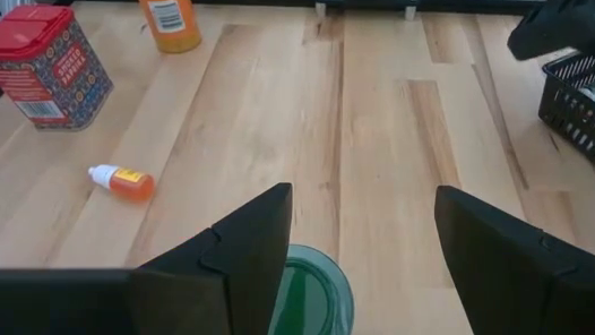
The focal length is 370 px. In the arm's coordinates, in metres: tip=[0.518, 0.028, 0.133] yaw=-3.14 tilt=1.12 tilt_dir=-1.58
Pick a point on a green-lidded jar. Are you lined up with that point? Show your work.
Green-lidded jar: at (315, 301)
Going straight down, the gripper lands at: (351, 334)
Gap right in the picture ≈ -0.017 m
Gap up in the picture ≈ -0.018 m, after correcting for the viewing angle (in raw pixels, the point is above the landing spot)
Picture right, in the arm's axes = (cos(yaw), sin(yaw)) = (cos(-3.14), sin(-3.14)) = (-1.000, -0.002)
Picture up, in the arm's axes = (-sin(yaw), cos(yaw)) = (0.002, -1.000)
Move = gap right · picture right + gap up · picture up = -0.017 · (-1.000, -0.002) + (-0.018) · (0.002, -1.000) = (0.017, 0.018) m
Target = tip + move = (0.518, 0.028) + (0.017, 0.018) = (0.535, 0.046) m
Distance to move = √(0.017² + 0.018²) = 0.025 m
Lined up (within 0.02 m)? 0.025 ≥ 0.02, so no
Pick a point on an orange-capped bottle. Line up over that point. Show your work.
Orange-capped bottle: at (131, 183)
Going straight down, the gripper lands at: (351, 334)
Gap right in the picture ≈ -0.153 m
Gap up in the picture ≈ 0.089 m
Picture right, in the arm's axes = (cos(yaw), sin(yaw)) = (cos(-3.14), sin(-3.14)) = (-1.000, -0.002)
Picture up, in the arm's axes = (-sin(yaw), cos(yaw)) = (0.002, -1.000)
Move = gap right · picture right + gap up · picture up = -0.153 · (-1.000, -0.002) + 0.089 · (0.002, -1.000) = (0.153, -0.089) m
Target = tip + move = (0.518, 0.028) + (0.153, -0.089) = (0.671, -0.061) m
Distance to move = √(0.153² + (-0.089)²) = 0.177 m
Lined up before the move (within 0.02 m)? 0.177 ≥ 0.02, so no
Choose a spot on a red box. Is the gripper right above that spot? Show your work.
Red box: at (36, 54)
Going straight down, the gripper lands at: (351, 334)
Gap right in the picture ≈ -0.225 m
Gap up in the picture ≈ 0.157 m
Picture right, in the arm's axes = (cos(yaw), sin(yaw)) = (cos(-3.14), sin(-3.14)) = (-1.000, -0.002)
Picture up, in the arm's axes = (-sin(yaw), cos(yaw)) = (0.002, -1.000)
Move = gap right · picture right + gap up · picture up = -0.225 · (-1.000, -0.002) + 0.157 · (0.002, -1.000) = (0.225, -0.157) m
Target = tip + move = (0.518, 0.028) + (0.225, -0.157) = (0.743, -0.129) m
Distance to move = √(0.225² + (-0.157)²) = 0.274 m
Lined up (within 0.02 m)? 0.274 ≥ 0.02, so no
